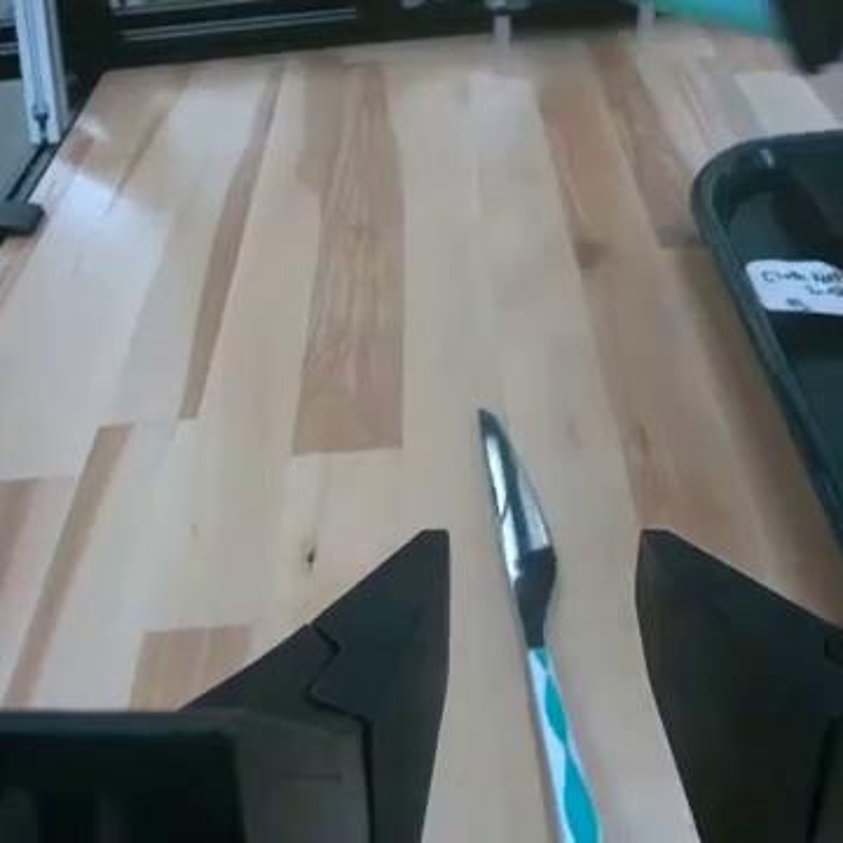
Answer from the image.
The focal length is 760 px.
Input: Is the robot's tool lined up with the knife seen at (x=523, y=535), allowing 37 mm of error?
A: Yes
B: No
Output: B: No
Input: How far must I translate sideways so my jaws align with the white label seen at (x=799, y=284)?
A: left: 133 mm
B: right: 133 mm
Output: B: right: 133 mm
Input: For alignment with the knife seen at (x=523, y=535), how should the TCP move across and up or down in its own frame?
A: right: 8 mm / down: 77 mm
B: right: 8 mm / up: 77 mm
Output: A: right: 8 mm / down: 77 mm
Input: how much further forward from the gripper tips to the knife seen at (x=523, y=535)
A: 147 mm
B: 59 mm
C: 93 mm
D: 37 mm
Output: A: 147 mm
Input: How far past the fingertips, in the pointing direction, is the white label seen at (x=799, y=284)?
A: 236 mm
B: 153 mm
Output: A: 236 mm
